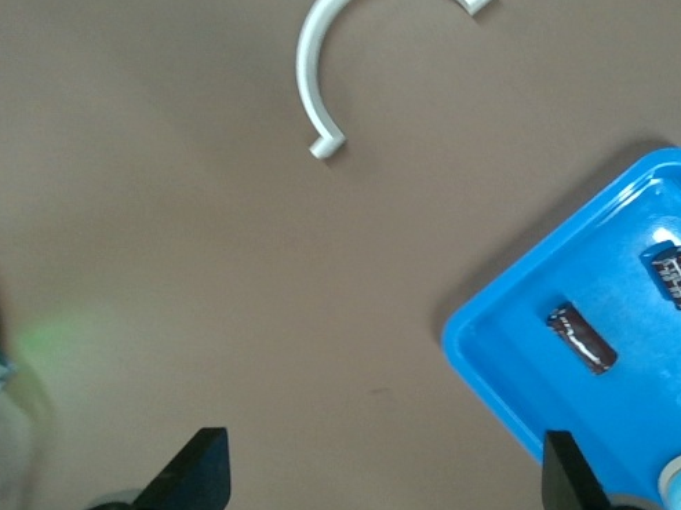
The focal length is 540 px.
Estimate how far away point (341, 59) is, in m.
0.46
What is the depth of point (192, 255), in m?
0.52
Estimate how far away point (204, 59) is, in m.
0.48
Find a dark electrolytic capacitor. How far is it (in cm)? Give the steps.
Pixel: (567, 320)
Endpoints: (555, 310), (610, 368)
Size in pixels = √((610 − 555)² + (368 − 310)²) = 80 px
True size ≈ 6.7 cm
Depth = focal length × true size / size in pixels = 540 × 6.7 / 80 = 45.2 cm
